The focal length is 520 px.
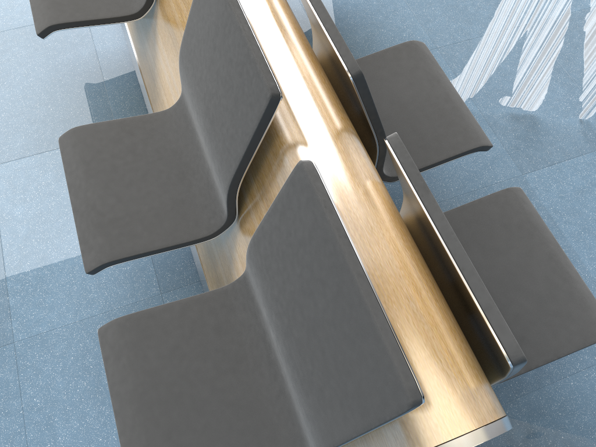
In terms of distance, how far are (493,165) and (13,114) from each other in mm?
1982

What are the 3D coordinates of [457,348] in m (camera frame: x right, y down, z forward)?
(0.30, 0.23, 0.95)

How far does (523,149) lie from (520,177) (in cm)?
14

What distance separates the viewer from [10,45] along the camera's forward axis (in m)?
2.31

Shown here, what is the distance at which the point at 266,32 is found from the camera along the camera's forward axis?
130 cm

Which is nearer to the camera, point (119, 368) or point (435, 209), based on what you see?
point (435, 209)

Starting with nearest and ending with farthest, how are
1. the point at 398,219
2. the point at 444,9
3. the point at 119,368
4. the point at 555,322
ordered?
the point at 398,219 → the point at 119,368 → the point at 555,322 → the point at 444,9

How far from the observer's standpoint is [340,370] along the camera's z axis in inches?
37.4

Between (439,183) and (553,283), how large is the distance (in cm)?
72

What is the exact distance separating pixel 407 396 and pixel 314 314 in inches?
10.5

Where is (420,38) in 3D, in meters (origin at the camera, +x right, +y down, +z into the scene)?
(0.57, -0.87, 2.42)

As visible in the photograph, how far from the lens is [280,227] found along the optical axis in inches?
42.8

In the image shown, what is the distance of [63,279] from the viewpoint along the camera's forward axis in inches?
71.1

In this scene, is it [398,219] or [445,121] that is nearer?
[398,219]

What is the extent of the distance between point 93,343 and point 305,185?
1.10 meters

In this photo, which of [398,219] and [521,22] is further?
[521,22]

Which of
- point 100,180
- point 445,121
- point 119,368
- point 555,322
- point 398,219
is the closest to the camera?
point 398,219

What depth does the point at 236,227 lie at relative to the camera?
4.85 feet

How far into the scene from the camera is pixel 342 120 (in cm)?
120

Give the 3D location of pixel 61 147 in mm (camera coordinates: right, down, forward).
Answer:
(-732, -235, 1600)

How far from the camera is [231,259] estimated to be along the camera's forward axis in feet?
5.07

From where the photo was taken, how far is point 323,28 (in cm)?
117

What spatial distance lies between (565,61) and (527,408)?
5.27 ft
